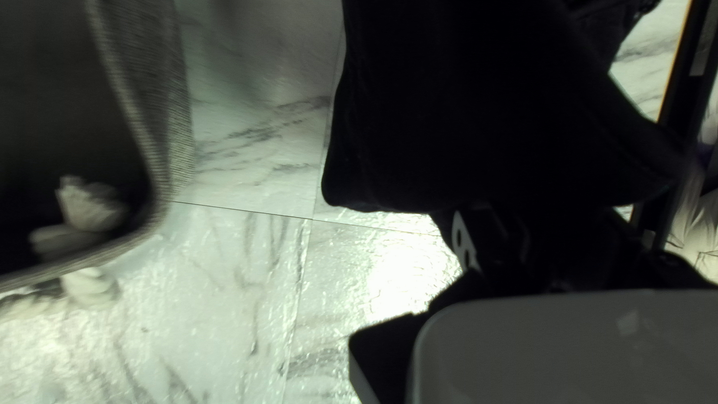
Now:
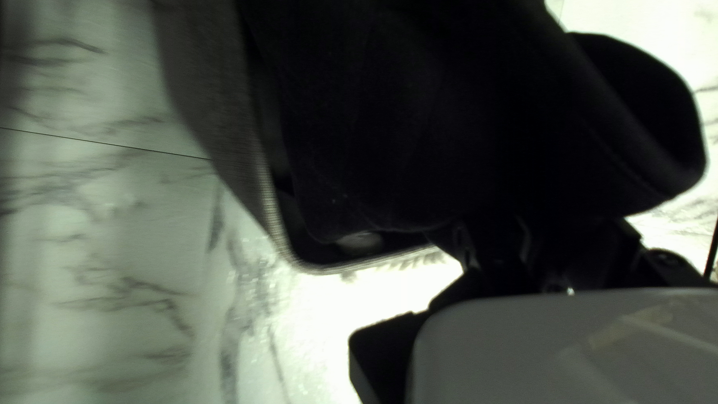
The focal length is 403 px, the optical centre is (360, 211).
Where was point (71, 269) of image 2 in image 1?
out of view
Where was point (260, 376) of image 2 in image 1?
out of view
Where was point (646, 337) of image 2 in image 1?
on the gripper
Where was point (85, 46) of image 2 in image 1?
out of view
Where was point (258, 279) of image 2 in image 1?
out of view
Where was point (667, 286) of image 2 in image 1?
on the gripper
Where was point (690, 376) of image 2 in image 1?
on the gripper
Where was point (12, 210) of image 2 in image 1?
out of view
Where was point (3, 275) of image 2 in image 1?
out of view
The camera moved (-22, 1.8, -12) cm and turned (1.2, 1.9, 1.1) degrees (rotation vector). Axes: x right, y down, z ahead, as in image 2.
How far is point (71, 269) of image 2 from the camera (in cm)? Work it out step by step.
In image 1: out of view, so can't triangulate
Depth ≈ 31.1 cm
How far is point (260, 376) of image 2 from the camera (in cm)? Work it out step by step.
In image 1: out of view, so can't triangulate
Depth ≈ 37.1 cm
